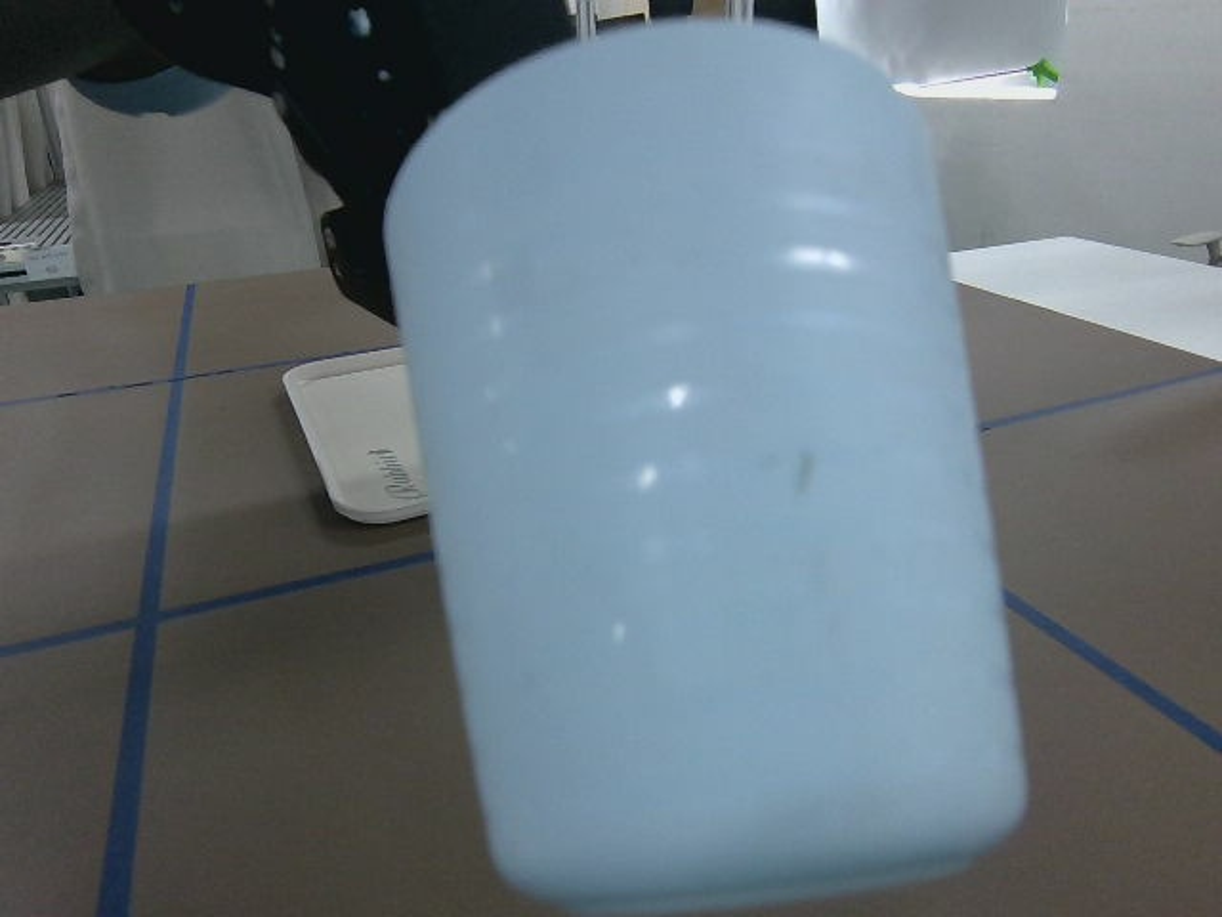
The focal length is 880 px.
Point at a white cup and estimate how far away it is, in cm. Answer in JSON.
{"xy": [669, 243], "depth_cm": 9.7}
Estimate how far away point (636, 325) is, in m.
0.097
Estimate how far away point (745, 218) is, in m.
0.099
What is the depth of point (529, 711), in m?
0.099
